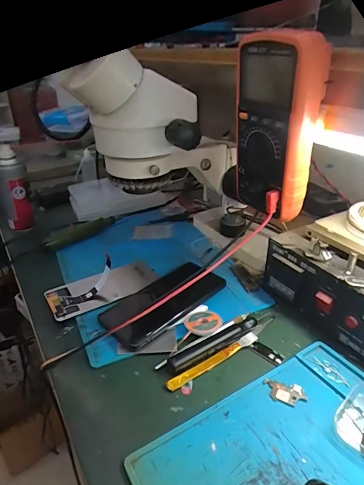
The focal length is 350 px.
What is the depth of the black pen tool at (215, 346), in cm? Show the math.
Edges: (171, 366), (257, 320)
Physical size parallel to the image plane ≈ 11.0 cm
Size in the image = √((257 − 171)² + (366 − 320)²) = 98 px
Depth = focal length × physical size ÷ size in the image = 350 × 11.0 ÷ 98 = 39.3 cm
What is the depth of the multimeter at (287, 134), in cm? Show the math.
Edges: (293, 29), (279, 220)
Physical size parallel to the image plane ≈ 19.5 cm
Size in the image = √((293 − 279)² + (220 − 29)²) = 192 px
Depth = focal length × physical size ÷ size in the image = 350 × 19.5 ÷ 192 = 35.5 cm
